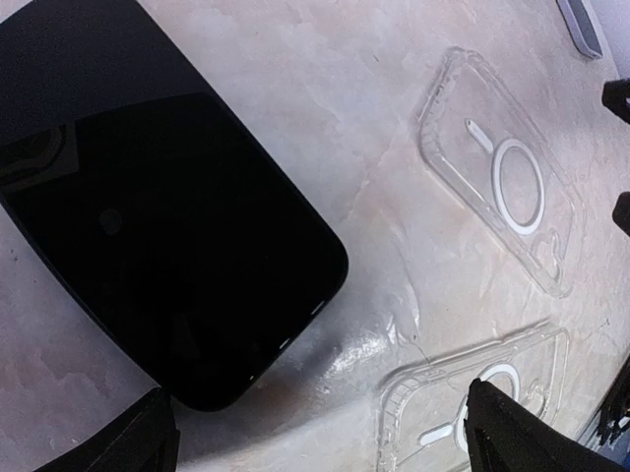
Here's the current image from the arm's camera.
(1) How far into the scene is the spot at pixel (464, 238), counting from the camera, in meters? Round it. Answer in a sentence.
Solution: Along the camera's viewing axis, the spot at pixel (464, 238) is 0.15 m out.
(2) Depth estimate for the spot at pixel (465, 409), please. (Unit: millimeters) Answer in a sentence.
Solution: The camera is separated from the spot at pixel (465, 409) by 152 mm.
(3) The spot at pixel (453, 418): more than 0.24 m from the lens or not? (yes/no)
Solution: no
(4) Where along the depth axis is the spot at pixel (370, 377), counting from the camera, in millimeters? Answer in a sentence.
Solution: From where the picture was taken, the spot at pixel (370, 377) is about 127 mm away.
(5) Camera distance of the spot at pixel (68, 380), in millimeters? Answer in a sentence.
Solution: The spot at pixel (68, 380) has a depth from the camera of 83 mm.
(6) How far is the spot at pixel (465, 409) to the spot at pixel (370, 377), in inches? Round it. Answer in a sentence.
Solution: The straight-line distance between the spot at pixel (465, 409) and the spot at pixel (370, 377) is 3 in.
